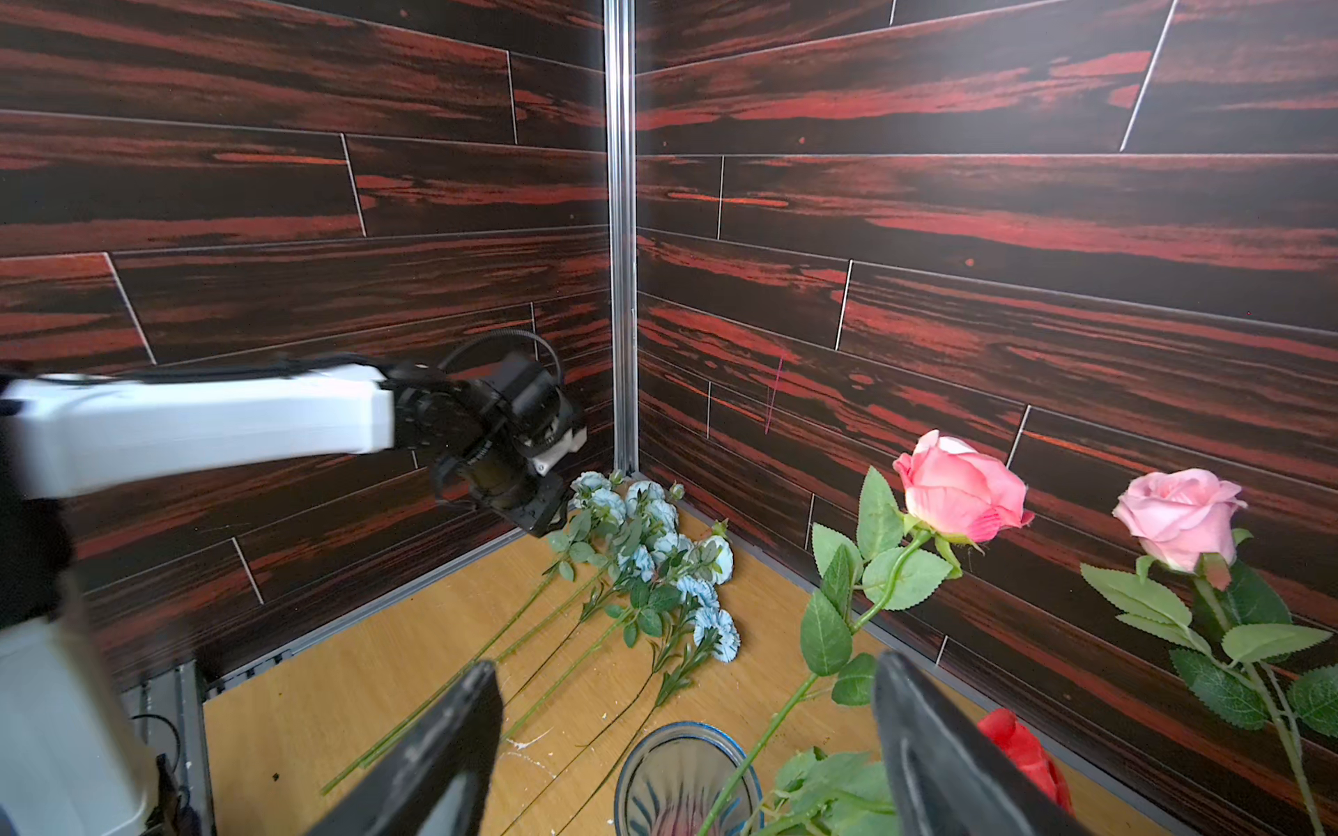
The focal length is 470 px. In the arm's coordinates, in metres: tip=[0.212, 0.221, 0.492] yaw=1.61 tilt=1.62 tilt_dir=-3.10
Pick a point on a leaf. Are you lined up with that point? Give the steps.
Leaf: at (824, 634)
Where the gripper would land if it went straight down: below the image
Gap right in the image: about 0.102 m
Gap up in the image: about 0.163 m
Image right, in the arm's axes = (cos(yaw), sin(yaw)) = (cos(1.61), sin(1.61)) = (-0.039, 0.999)
Image up, in the arm's axes = (-sin(yaw), cos(yaw)) = (-0.999, -0.039)
Move = gap right * image right + gap up * image up = 0.102 * (-0.039, 0.999) + 0.163 * (-0.999, -0.039) = (-0.167, 0.096) m
New position = tip + move = (0.212, 0.221) + (-0.167, 0.096) = (0.045, 0.317) m
Length of the move = sqrt((-0.167)^2 + 0.096^2) = 0.193 m
Lined up (within 0.02 m)? 0.193 >= 0.02, so no
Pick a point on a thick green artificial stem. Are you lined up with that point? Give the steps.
Thick green artificial stem: at (1201, 584)
Where the gripper would land if it went straight down: below the image
Gap right in the image: about 0.336 m
Gap up in the image: about 0.166 m
Image right, in the arm's axes = (cos(yaw), sin(yaw)) = (cos(1.61), sin(1.61)) = (-0.039, 0.999)
Image up, in the arm's axes = (-sin(yaw), cos(yaw)) = (-0.999, -0.039)
Move = gap right * image right + gap up * image up = 0.336 * (-0.039, 0.999) + 0.166 * (-0.999, -0.039) = (-0.179, 0.329) m
New position = tip + move = (0.212, 0.221) + (-0.179, 0.329) = (0.033, 0.550) m
Length of the move = sqrt((-0.179)^2 + 0.329^2) = 0.375 m
Lined up (within 0.02 m)? 0.375 >= 0.02, so no
